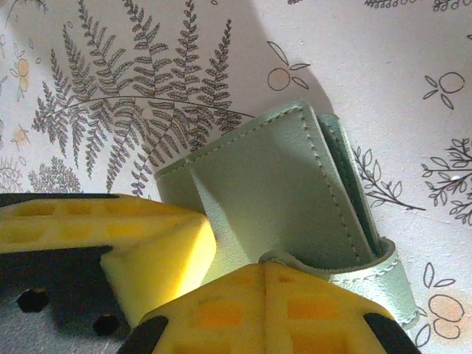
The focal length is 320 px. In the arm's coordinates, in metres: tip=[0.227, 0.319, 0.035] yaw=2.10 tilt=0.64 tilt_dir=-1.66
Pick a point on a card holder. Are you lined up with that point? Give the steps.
Card holder: pixel (267, 192)
Spot straight below the gripper: (298, 253)
Offset right in the image ≈ -0.002 m
Offset up in the image ≈ 0.026 m
Image right, in the arm's axes = (cos(yaw), sin(yaw)) = (cos(2.10), sin(2.10)) = (-0.505, 0.863)
Image up, in the arm's axes = (-sin(yaw), cos(yaw)) = (-0.863, -0.505)
Move = offset right × image right + offset up × image up = -0.002 × (-0.505, 0.863) + 0.026 × (-0.863, -0.505) = (-0.021, -0.015) m
New position = tip + move = (0.227, 0.319) + (-0.021, -0.015) = (0.206, 0.304) m
Distance to move = √((-0.021)² + (-0.015)²) = 0.026 m
Lined up (within 0.02 m)? 0.026 ≥ 0.02, so no
